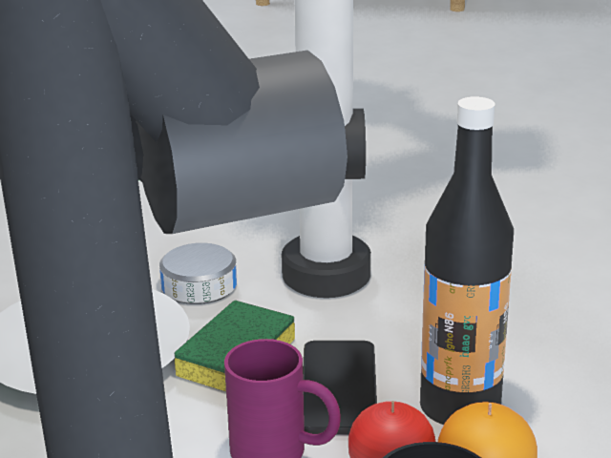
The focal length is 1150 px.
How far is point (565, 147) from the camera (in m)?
1.614
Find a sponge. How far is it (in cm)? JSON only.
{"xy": [226, 334], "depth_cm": 114.5}
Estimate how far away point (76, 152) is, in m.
0.612
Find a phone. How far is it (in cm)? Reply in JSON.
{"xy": [342, 378], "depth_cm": 110.9}
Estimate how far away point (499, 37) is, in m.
2.053
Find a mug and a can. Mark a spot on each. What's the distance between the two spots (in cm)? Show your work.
Mug: pixel (271, 403), depth ~ 96.6 cm
Can: pixel (198, 273), depth ~ 124.2 cm
Gap across the image ~ 13.2 cm
Depth gap = 124.2 - 96.6 = 27.6 cm
Straight-line distance = sqrt(gap across the image**2 + depth gap**2) = sqrt(13.2**2 + 27.6**2) = 30.6 cm
